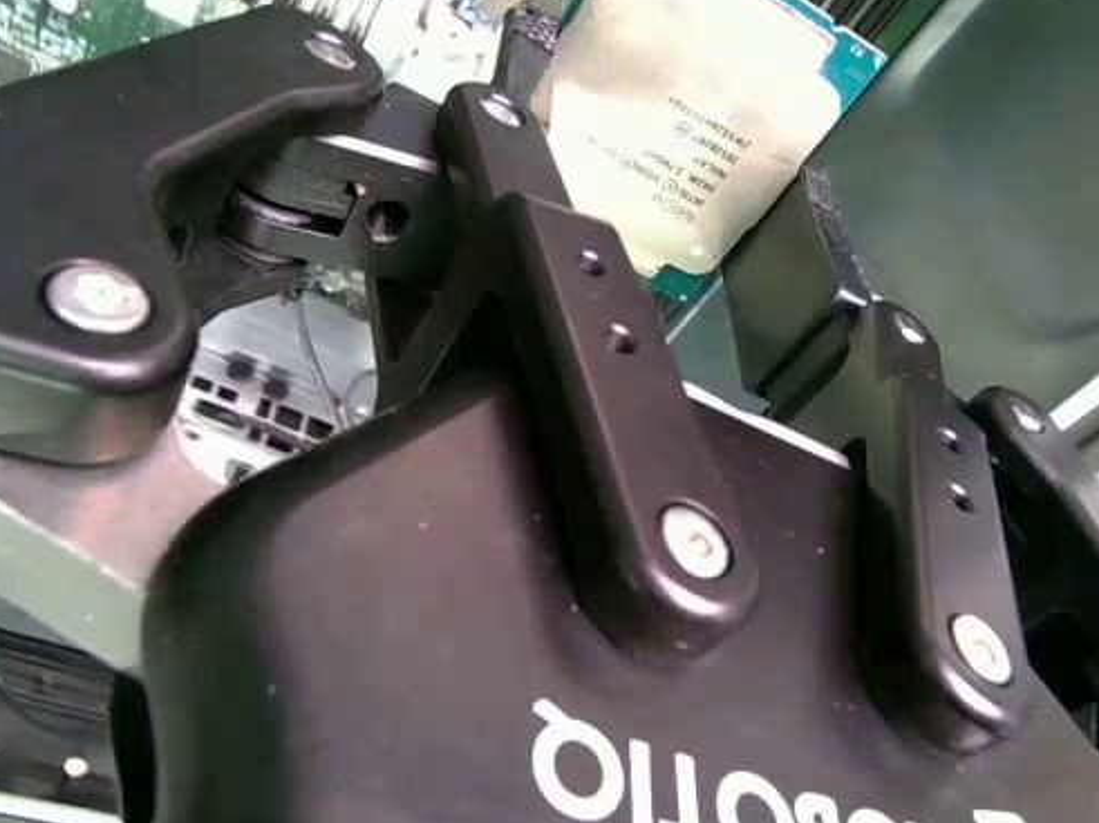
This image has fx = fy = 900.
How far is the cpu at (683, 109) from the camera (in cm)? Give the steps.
Real size: about 4.0 cm
Edges: (565, 25), (787, 183)
Size in the image = sqrt((787 - 565)^2 + (183 - 25)^2) = 272 px
Depth = focal length * real size / size in the image = 900 * 4.0 / 272 = 13.2 cm
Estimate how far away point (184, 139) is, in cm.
7.5
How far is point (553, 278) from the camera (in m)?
0.076
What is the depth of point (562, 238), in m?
0.081
